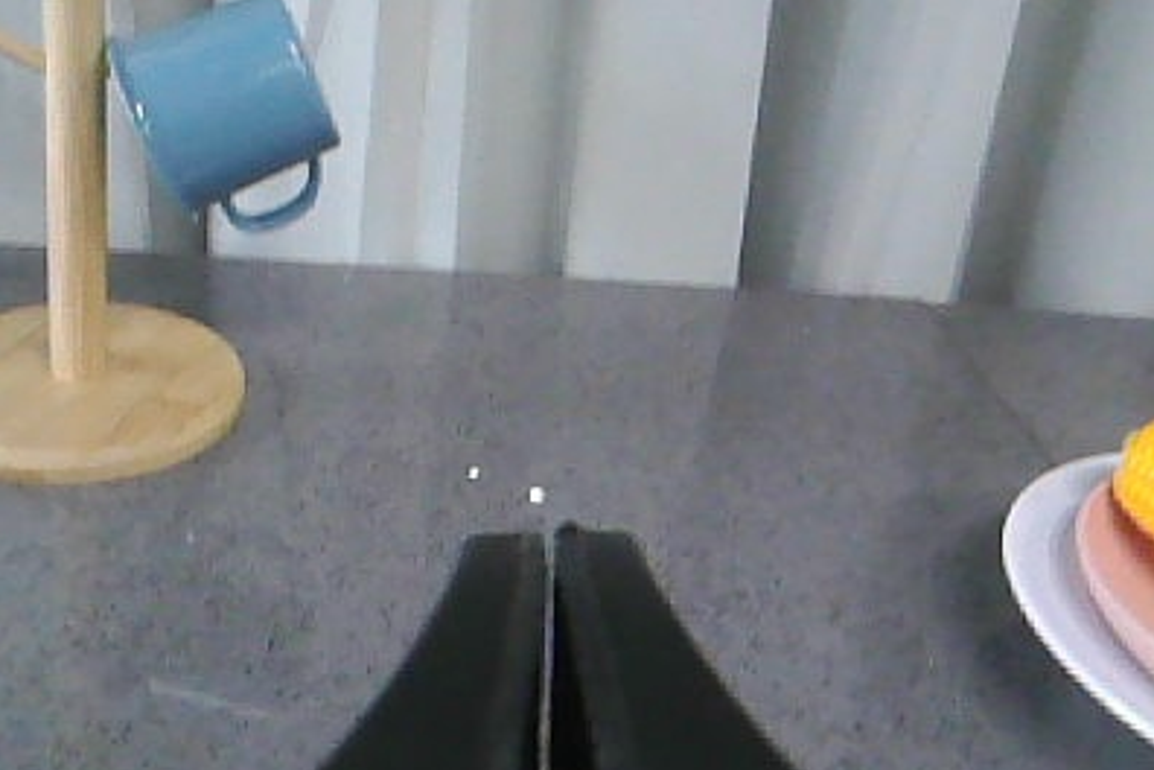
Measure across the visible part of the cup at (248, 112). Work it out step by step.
Physical size ≈ 6.6 cm
Endpoints: (148, 152), (316, 85)
Size in the image = sqrt((316 - 148)^2 + (152 - 85)^2) = 181 px
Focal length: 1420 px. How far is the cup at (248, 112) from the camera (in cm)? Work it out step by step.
Distance = focal length * physical size / size in the image = 1420 * 6.6 / 181 = 51.8 cm
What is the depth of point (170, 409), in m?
0.571
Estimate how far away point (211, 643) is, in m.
0.462
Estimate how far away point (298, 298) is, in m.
0.704
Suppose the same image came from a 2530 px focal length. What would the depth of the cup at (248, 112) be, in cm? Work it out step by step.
Distance = focal length * physical size / size in the image = 2530 * 6.6 / 181 = 92.3 cm
